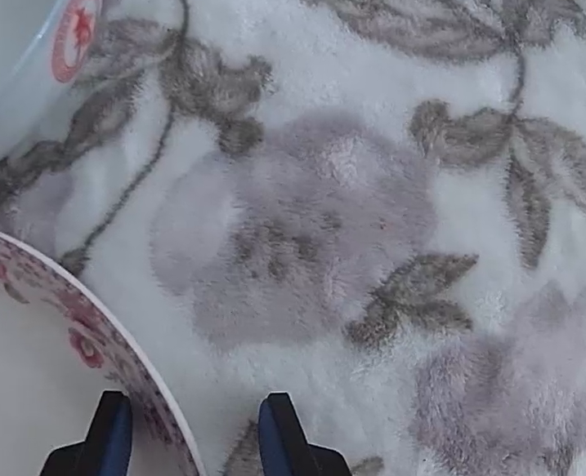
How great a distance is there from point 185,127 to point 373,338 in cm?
7.9

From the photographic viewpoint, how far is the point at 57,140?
0.475ft

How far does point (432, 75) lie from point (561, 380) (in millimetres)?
92

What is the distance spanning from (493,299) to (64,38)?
124 mm

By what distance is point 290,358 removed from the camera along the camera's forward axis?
0.421 ft

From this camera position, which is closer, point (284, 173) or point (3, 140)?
point (3, 140)

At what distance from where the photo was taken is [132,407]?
0.121m

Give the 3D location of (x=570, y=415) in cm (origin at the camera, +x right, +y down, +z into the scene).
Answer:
(8.0, 4.7, 11.9)

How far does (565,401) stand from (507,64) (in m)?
0.097

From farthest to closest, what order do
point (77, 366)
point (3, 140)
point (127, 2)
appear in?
point (127, 2) → point (77, 366) → point (3, 140)

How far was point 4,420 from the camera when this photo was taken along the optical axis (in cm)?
12.8

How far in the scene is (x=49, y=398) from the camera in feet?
0.419

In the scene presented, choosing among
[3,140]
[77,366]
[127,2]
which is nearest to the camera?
[3,140]

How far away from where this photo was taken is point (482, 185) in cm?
13.2

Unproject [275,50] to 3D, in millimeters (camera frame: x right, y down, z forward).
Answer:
(-4, -56, 143)

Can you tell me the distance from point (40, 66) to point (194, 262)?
66mm

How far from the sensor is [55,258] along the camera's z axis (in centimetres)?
13.8

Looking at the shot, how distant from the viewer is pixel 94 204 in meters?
0.140

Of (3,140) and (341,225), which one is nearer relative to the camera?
(3,140)

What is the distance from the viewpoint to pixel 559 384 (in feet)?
0.398

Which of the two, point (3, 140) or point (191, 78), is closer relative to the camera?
point (3, 140)

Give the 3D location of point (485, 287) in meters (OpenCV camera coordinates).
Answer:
(0.052, 0.012, 0.127)

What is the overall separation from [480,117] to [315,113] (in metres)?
0.048
